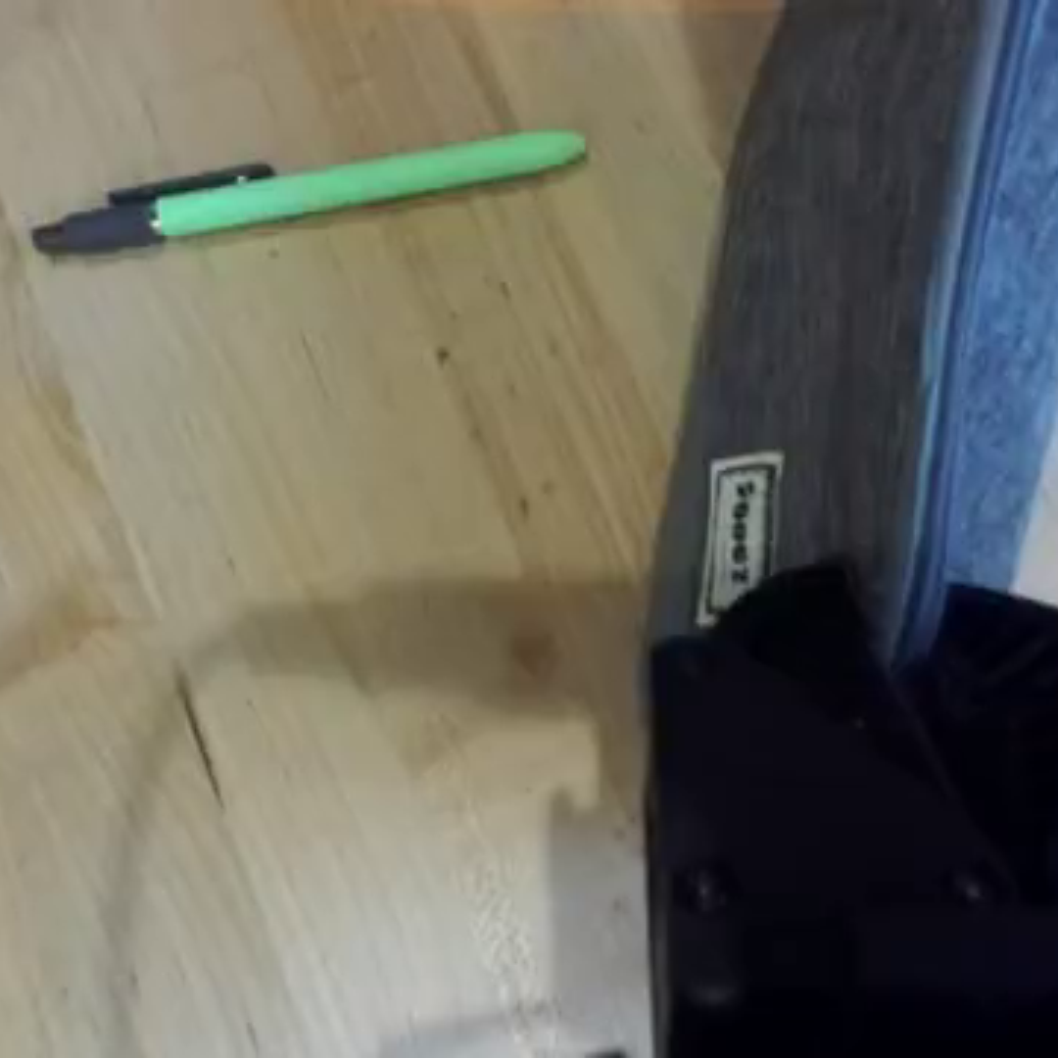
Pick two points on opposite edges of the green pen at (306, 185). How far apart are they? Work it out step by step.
Physical span ≈ 14.7 cm
Edge pixels: (32, 236), (578, 135)
Span in pixels = √((578 − 32)² + (236 − 135)²) = 555 px
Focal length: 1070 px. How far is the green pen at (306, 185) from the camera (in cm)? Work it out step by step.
Depth = focal length × physical span / span in pixels = 1070 × 14.7 / 555 = 28.3 cm
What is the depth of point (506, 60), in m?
0.30
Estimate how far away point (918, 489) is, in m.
0.17
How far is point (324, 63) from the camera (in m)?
0.30
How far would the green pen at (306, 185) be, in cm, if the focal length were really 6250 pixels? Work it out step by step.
Depth = focal length × physical span / span in pixels = 6250 × 14.7 / 555 = 165.5 cm
